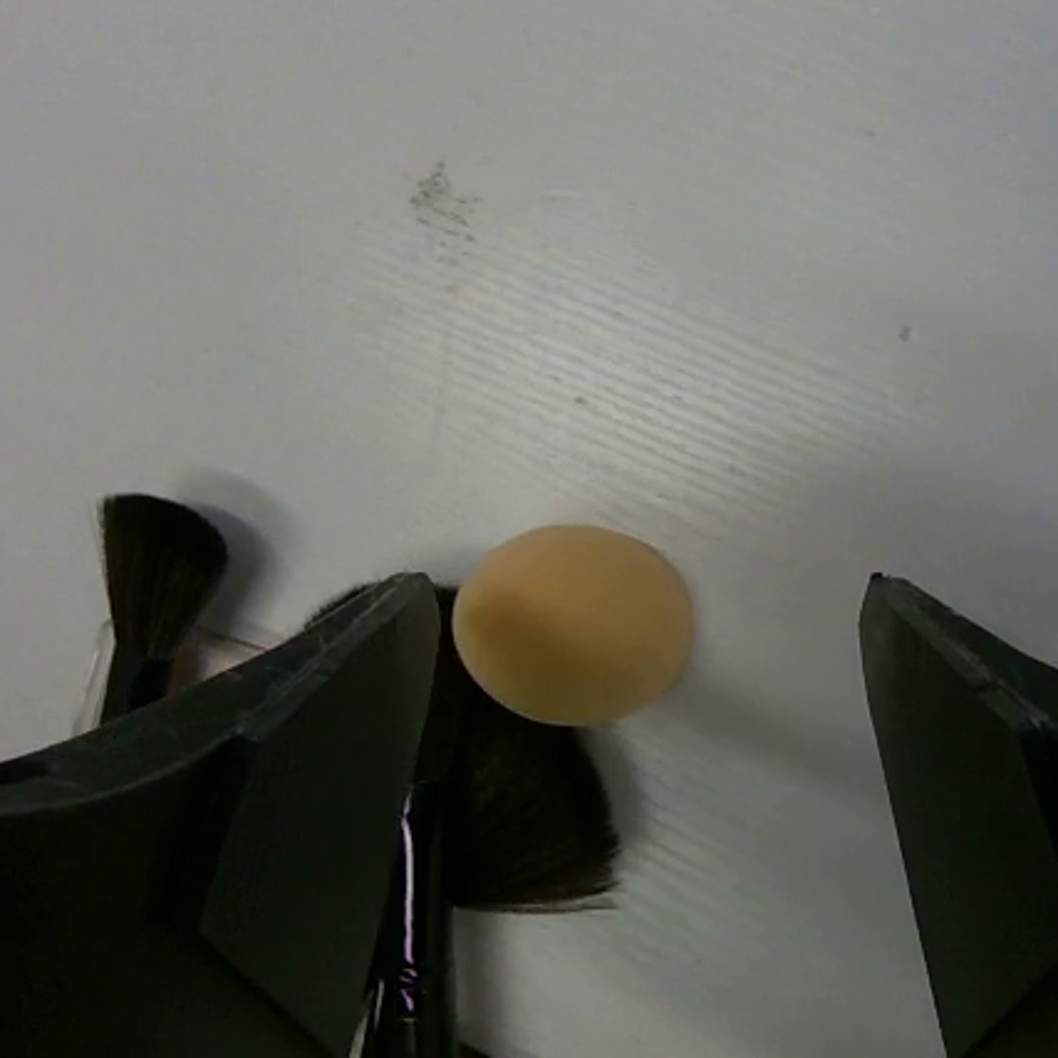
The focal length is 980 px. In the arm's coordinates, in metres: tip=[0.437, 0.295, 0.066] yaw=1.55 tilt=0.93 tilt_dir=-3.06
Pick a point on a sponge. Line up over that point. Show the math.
Sponge: at (573, 625)
Where the gripper would land: (680, 579)
Error right in the image ≈ -0.019 m
Error up in the image ≈ -0.008 m
Image right, in the arm's axes = (cos(yaw), sin(yaw)) = (cos(1.55), sin(1.55)) = (0.021, 1.000)
Image up, in the arm's axes = (-sin(yaw), cos(yaw)) = (-1.000, 0.021)
Move = error right × image right + error up × image up = -0.019 × (0.021, 1.000) + (-0.008) × (-1.000, 0.021) = (0.008, -0.019) m
New position = tip + move = (0.437, 0.295) + (0.008, -0.019) = (0.445, 0.276) m
Length of the move = √(0.008² + (-0.019)²) = 0.021 m
Lined up to begin with (within 0.02 m)? 0.021 ≥ 0.02, so no
